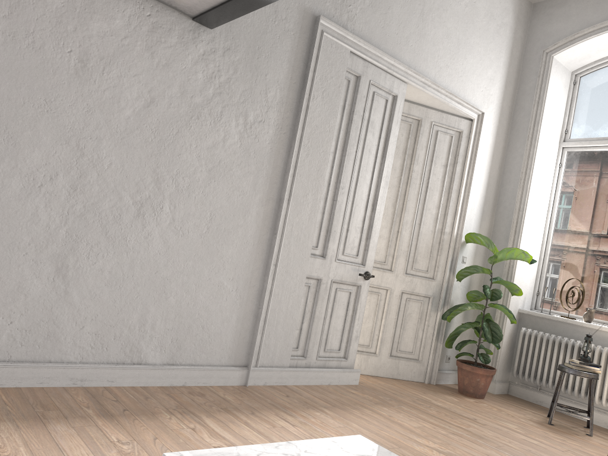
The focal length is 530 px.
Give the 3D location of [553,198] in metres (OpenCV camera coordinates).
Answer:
(2.84, -0.39, 5.99)

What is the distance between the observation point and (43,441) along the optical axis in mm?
2382

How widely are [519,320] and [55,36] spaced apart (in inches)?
204

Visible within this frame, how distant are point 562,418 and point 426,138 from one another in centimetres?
304

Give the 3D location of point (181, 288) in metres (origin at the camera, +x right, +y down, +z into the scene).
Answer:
(-0.85, 0.39, 3.63)

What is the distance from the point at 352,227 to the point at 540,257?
2623mm

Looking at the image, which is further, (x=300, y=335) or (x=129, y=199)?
(x=300, y=335)

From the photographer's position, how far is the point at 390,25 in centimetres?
468

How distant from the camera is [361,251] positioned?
476 cm

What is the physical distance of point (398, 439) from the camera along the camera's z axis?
3427mm

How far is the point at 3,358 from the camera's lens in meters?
2.98

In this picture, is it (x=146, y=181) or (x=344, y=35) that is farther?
(x=344, y=35)

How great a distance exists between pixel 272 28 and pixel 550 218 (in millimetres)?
3926

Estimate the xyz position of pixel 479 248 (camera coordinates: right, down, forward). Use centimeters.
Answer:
(195, 18, 586)

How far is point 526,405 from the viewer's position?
5.35 meters

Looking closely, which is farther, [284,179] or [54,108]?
[284,179]

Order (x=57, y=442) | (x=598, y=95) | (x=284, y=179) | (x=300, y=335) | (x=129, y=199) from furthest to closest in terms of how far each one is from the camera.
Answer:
(x=598, y=95)
(x=300, y=335)
(x=284, y=179)
(x=129, y=199)
(x=57, y=442)

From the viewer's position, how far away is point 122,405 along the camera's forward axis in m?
3.05

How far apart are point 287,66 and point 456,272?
9.62 ft

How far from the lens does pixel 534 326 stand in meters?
5.70

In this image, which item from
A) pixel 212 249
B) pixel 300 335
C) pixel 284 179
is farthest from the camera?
pixel 300 335

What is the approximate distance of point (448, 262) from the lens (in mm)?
5511

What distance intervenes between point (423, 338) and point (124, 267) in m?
3.30
